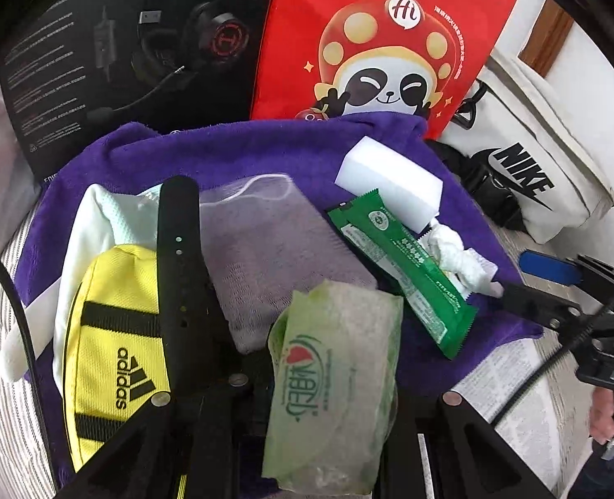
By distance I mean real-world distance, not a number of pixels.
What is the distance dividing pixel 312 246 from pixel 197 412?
113mm

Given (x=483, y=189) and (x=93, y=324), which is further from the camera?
(x=483, y=189)

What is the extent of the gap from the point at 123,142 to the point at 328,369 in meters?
0.188

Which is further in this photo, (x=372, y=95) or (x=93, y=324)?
(x=372, y=95)

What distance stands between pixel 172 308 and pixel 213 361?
26 mm

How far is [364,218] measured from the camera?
17.0cm

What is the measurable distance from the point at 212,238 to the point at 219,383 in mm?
84

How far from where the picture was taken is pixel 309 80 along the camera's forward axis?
168mm

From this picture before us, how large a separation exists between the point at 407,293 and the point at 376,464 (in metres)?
0.115

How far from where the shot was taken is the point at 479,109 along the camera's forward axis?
8.58 inches

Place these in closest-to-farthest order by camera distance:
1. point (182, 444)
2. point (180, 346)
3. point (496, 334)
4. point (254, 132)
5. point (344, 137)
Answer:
point (182, 444), point (180, 346), point (496, 334), point (254, 132), point (344, 137)

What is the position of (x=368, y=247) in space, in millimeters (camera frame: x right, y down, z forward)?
(39, -1, 156)

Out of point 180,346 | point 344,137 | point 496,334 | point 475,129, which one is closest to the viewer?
point 180,346

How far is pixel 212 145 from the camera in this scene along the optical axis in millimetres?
162

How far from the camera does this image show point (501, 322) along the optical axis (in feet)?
0.433

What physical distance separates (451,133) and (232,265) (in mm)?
302

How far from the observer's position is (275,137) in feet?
0.592

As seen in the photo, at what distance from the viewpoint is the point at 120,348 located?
7.4 cm

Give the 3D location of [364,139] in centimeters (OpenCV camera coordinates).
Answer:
(4.9, -9.3, 19.7)

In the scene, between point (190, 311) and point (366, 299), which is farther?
point (190, 311)

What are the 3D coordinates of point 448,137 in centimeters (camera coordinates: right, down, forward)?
(18.0, -14.6, 26.5)

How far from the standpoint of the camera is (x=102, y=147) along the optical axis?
0.395ft

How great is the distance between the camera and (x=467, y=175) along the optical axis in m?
0.265
